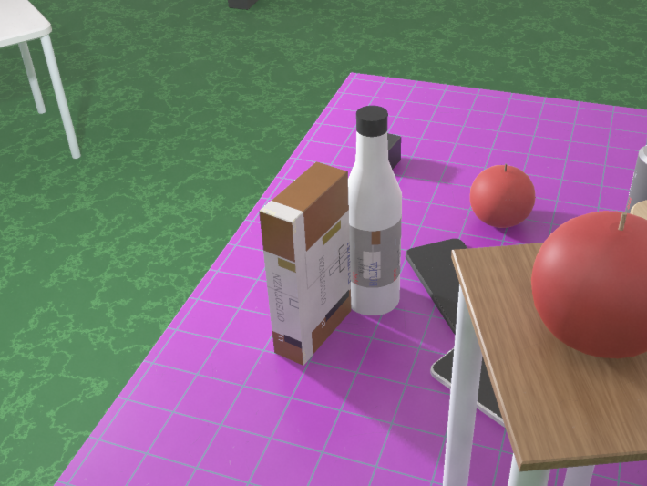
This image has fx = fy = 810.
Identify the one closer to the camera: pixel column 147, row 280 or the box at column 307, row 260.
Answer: The box at column 307, row 260
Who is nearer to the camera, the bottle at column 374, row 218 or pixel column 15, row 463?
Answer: The bottle at column 374, row 218
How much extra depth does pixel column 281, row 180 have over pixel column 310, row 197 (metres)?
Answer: 0.35 meters
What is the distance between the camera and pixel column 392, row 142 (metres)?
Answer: 1.08 meters
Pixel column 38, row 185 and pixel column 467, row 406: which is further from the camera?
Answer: Pixel column 38, row 185
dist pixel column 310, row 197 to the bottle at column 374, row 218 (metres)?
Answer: 0.09 meters
